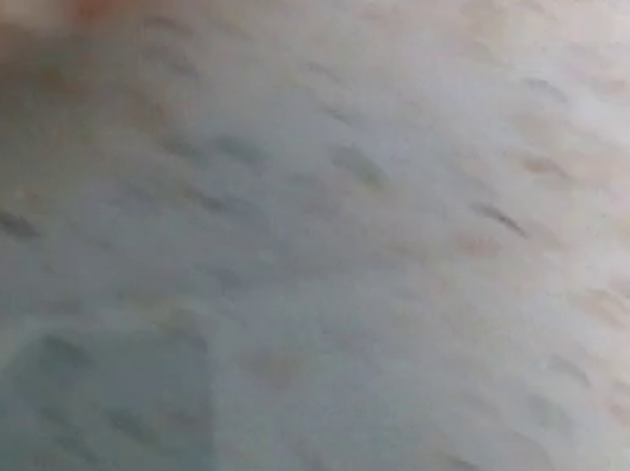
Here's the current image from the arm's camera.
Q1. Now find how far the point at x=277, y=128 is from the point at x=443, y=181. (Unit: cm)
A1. 2.1

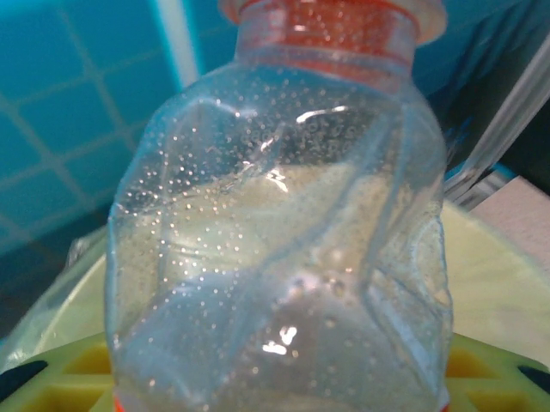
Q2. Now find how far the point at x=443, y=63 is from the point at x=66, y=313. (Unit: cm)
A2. 36.7

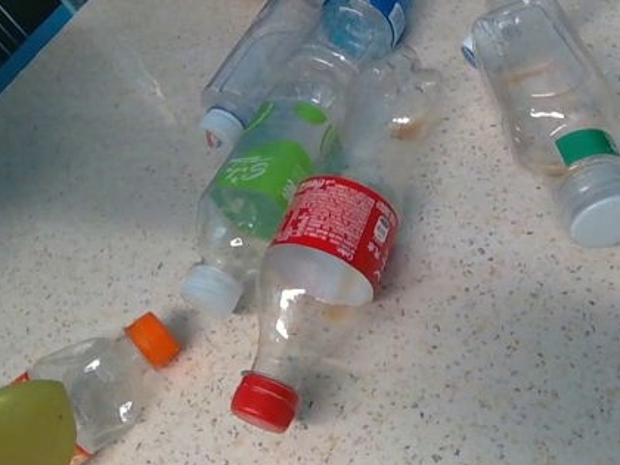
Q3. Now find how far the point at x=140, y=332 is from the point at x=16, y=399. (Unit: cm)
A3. 26.4

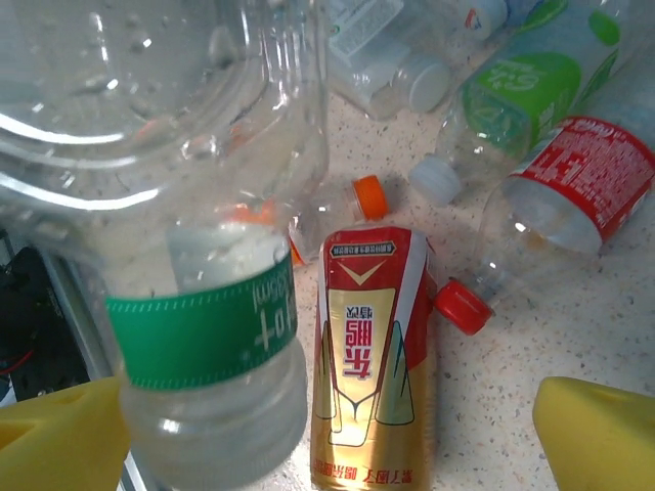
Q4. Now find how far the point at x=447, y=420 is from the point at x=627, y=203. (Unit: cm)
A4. 15.3

